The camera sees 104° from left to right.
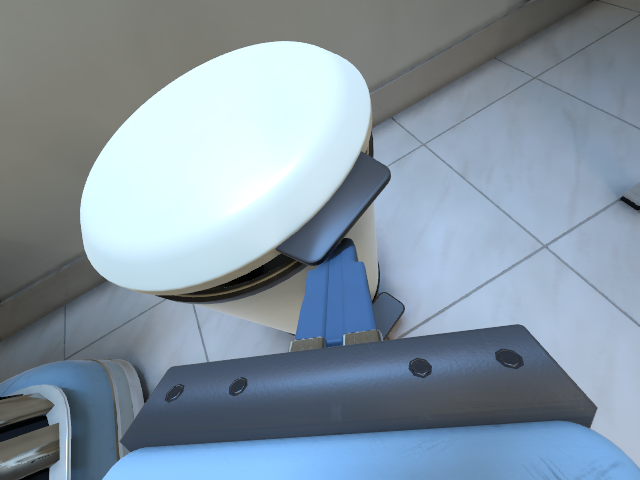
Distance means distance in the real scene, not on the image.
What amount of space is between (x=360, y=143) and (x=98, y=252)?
0.578 ft

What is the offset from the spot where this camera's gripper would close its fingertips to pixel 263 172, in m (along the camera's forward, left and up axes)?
(-0.018, 0.043, 0.048)

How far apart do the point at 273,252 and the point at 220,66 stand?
0.158 meters

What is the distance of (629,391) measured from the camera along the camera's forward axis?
348 mm

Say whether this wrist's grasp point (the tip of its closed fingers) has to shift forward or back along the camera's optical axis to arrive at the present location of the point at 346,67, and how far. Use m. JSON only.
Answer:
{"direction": "forward", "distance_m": 0.026}

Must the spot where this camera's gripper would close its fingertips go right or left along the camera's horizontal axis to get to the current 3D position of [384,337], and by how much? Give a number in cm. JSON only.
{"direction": "right", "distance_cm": 9.3}

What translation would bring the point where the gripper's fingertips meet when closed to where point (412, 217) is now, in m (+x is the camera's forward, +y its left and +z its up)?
(0.382, -0.186, 0.060)

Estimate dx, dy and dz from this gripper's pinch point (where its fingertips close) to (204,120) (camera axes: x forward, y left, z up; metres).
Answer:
(0.003, 0.085, 0.087)

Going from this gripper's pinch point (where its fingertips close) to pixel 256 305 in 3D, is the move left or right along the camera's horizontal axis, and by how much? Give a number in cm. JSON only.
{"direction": "left", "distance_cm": 6.3}

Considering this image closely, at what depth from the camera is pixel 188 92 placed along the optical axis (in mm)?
182

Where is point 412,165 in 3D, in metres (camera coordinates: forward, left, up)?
(0.591, -0.219, 0.177)

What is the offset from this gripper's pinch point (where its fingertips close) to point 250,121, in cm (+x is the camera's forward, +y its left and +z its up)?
(-0.5, 5.4, 8.2)

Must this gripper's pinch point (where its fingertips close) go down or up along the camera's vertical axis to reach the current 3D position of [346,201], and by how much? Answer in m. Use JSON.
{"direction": "up", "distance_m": 0.033}

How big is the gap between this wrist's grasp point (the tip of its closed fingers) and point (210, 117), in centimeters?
12.0

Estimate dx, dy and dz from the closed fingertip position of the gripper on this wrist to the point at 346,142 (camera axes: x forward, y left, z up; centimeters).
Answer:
(-0.8, -0.3, 6.9)

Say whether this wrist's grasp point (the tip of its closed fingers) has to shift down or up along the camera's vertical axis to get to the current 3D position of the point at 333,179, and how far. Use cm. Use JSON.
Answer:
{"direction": "up", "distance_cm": 4.6}

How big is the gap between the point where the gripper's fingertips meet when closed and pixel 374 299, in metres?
0.330

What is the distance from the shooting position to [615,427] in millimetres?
337

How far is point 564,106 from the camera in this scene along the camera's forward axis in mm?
567

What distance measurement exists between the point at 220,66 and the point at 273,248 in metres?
0.157
